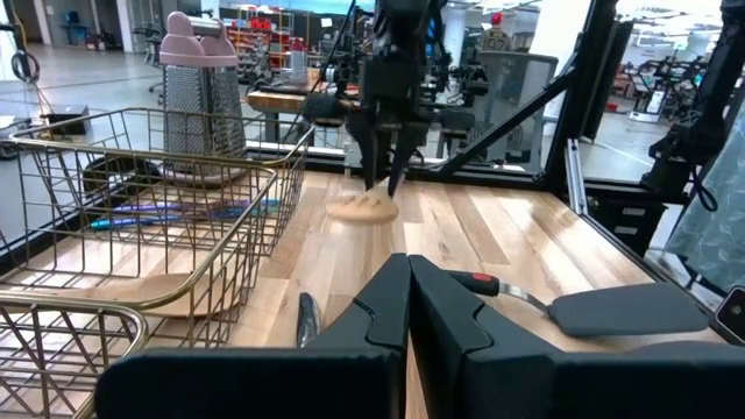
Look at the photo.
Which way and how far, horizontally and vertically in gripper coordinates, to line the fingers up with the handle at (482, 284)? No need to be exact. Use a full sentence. Aligning the claw with the handle at (482, 284) in the gripper's own frame takes 10 cm to the right and 15 cm down.
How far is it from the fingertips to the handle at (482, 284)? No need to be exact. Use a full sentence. The distance from the fingertips to the handle at (482, 284) is 30 cm.
